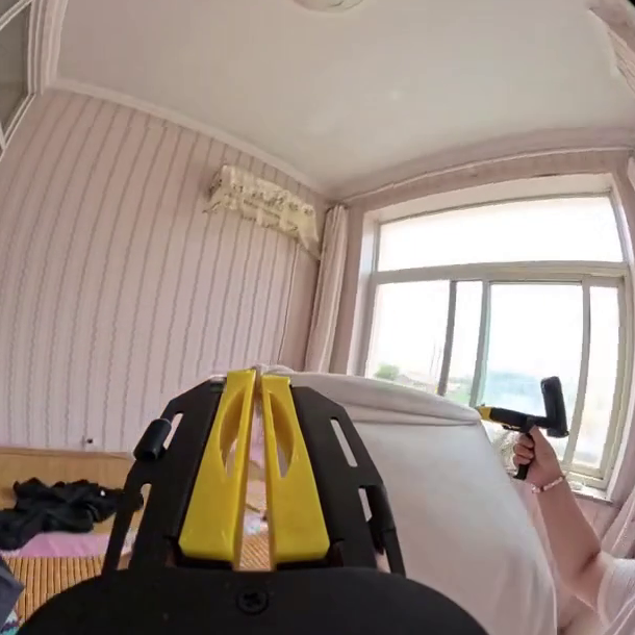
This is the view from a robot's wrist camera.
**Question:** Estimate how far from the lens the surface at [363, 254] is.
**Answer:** 306.2 cm

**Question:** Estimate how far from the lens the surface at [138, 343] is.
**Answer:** 184.3 cm

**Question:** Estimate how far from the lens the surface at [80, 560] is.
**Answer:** 58.2 cm

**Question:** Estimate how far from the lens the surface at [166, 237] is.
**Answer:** 201.1 cm

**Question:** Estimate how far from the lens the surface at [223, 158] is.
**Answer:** 238.2 cm

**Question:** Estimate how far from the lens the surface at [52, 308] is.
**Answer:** 141.8 cm

